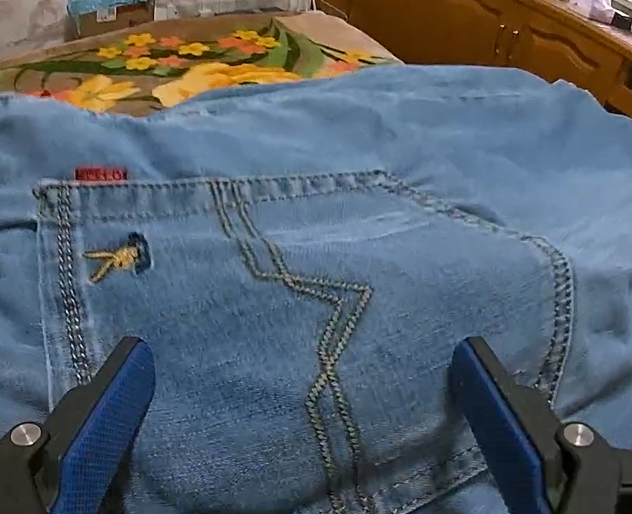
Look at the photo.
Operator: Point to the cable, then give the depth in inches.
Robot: I can't tell, because I don't see any cable.
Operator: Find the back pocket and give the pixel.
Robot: (313,324)
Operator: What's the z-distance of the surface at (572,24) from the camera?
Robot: 38.2 inches
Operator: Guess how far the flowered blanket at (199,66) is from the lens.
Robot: 32.5 inches
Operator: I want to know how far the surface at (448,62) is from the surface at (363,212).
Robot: 57.2 inches
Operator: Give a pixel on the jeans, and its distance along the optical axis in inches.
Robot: (285,253), 5.5 inches
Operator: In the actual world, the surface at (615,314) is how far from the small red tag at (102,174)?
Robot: 7.9 inches
